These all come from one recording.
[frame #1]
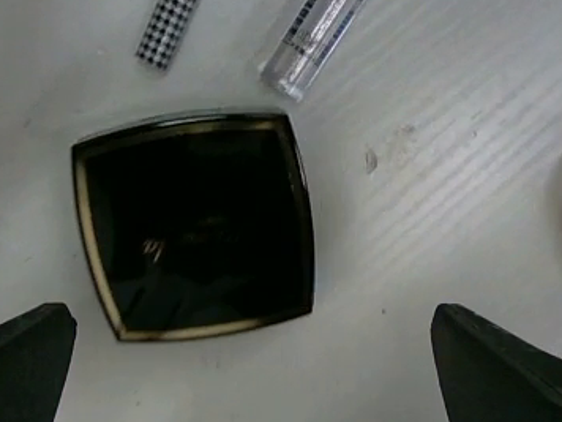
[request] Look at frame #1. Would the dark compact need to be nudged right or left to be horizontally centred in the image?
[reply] Right
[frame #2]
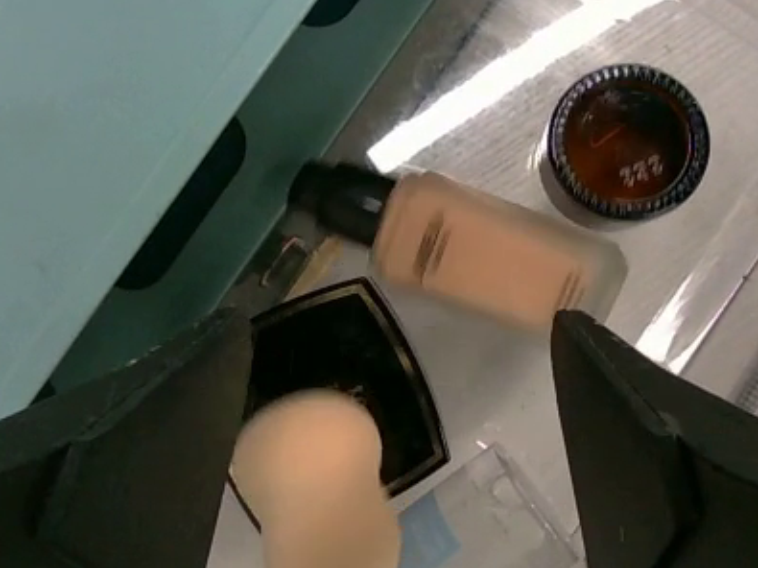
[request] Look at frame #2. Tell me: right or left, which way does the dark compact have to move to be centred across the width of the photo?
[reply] Left
